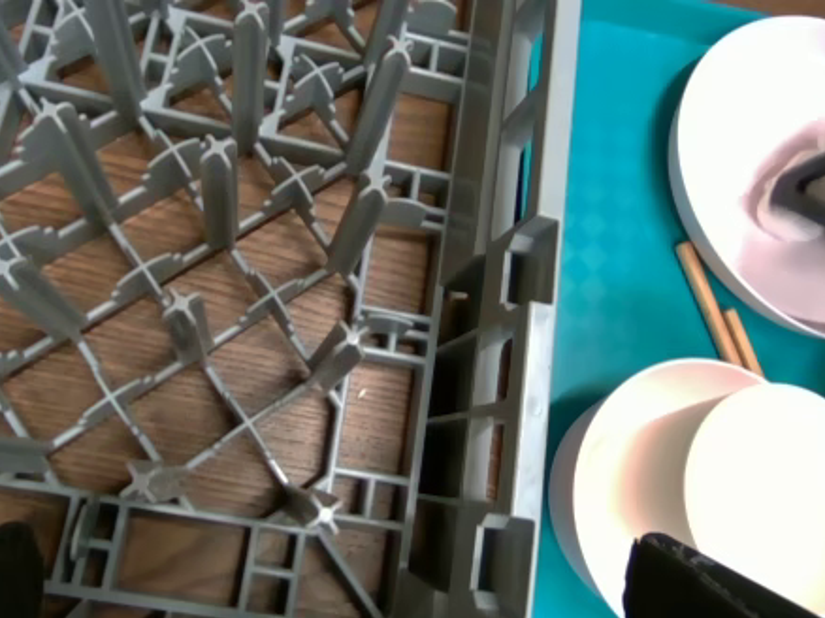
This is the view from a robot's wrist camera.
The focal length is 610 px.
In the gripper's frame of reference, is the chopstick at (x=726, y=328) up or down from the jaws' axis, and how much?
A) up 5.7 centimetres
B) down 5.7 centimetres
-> B
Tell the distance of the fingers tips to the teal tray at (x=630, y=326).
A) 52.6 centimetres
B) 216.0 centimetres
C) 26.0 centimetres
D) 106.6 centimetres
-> C
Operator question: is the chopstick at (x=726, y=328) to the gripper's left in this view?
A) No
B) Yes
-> A
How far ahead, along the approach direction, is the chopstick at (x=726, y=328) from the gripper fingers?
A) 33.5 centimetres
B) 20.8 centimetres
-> B
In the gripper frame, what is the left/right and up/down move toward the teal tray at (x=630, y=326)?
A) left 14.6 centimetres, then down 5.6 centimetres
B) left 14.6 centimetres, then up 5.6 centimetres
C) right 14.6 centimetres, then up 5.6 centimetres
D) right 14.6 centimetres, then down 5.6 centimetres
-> D
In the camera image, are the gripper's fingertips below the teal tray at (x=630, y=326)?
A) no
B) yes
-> B
